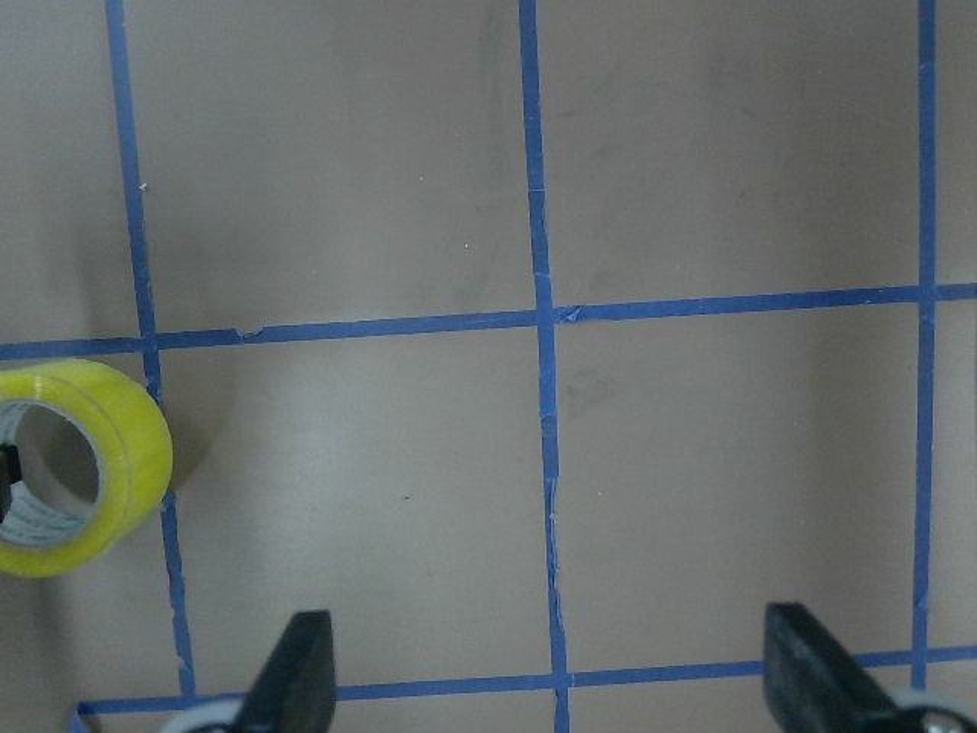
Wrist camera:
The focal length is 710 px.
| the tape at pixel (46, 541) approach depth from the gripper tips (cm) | 21.0 |
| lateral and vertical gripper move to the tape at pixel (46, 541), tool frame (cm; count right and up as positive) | (-24.9, -5.4) |
